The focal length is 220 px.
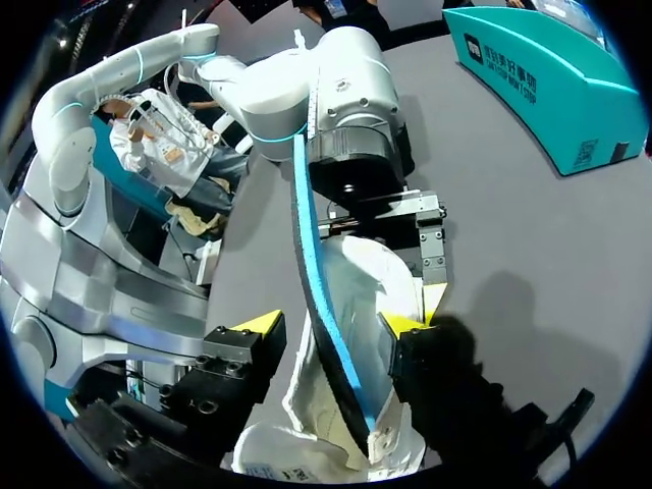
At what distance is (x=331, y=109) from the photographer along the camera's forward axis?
18.7cm

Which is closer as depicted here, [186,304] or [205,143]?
[186,304]

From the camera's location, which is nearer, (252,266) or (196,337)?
(252,266)

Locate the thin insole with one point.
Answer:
(310, 246)

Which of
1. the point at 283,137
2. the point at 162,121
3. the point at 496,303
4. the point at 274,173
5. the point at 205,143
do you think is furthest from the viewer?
the point at 205,143

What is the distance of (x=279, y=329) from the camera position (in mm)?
106

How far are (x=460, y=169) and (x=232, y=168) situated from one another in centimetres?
131.2

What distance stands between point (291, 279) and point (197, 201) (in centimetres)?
116.0

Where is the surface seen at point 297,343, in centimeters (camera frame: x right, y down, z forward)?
(-4.0, 13.5, 24.1)

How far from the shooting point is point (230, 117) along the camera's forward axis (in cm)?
172.8

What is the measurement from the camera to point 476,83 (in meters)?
0.264

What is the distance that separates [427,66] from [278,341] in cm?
58.0

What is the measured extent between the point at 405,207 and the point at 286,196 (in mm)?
260

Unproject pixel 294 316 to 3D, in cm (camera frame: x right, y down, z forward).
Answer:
(-4.6, 10.5, 26.2)

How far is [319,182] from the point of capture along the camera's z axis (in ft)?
0.492

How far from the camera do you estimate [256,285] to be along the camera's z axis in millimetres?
323

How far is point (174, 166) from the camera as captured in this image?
3.030 ft

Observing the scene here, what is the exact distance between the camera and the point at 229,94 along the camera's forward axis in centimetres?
30.1
